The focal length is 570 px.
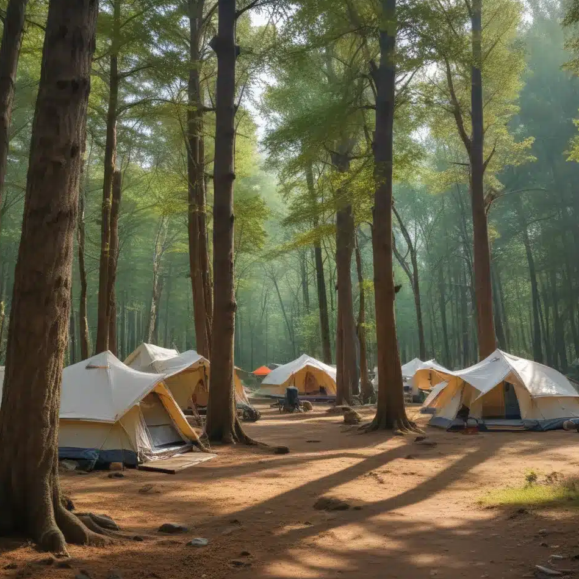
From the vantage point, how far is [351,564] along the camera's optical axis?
3.76 m

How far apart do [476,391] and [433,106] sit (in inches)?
282

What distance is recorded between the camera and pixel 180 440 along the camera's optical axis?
31.8ft

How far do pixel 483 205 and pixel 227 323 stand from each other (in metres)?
8.07

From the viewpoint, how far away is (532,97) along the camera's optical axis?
2576 cm

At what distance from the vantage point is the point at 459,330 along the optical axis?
3657 centimetres

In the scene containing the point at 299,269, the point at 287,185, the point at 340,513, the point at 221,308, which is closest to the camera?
the point at 340,513

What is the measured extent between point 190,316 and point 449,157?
1921 cm

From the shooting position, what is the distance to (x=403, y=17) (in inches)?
404

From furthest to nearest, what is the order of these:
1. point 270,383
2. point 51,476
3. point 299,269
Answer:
1. point 299,269
2. point 270,383
3. point 51,476

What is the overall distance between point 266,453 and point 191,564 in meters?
5.56

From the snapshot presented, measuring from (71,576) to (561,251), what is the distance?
1027 inches

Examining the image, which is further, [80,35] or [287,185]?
[287,185]

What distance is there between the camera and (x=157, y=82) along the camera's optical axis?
11841 mm

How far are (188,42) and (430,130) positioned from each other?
7.51m

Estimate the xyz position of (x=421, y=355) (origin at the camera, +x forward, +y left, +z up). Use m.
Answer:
(25.76, -6.01, -2.99)

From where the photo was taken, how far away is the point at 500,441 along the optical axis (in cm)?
1031

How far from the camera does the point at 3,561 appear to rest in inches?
135

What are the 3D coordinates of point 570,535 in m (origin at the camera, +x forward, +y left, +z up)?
(4.08, -2.03, -1.77)

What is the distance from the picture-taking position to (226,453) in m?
9.18

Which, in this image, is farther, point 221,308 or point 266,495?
point 221,308

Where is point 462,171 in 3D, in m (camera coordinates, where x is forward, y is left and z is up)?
(17.48, -5.34, 3.66)
